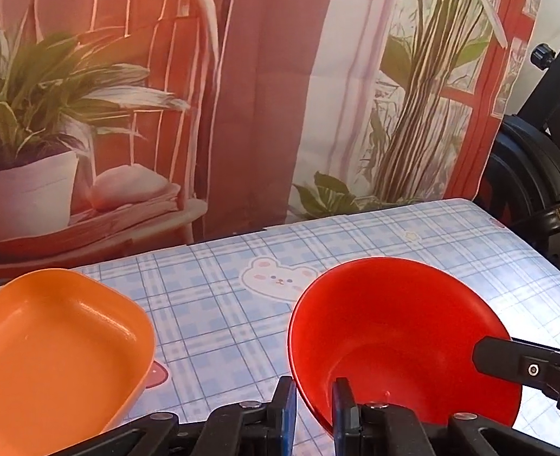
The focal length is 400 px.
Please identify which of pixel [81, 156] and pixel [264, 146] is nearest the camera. Pixel [81, 156]
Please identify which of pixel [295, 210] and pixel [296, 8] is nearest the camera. Pixel [296, 8]
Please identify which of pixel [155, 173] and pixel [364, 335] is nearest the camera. Pixel [364, 335]
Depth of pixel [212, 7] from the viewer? Approximately 317 mm
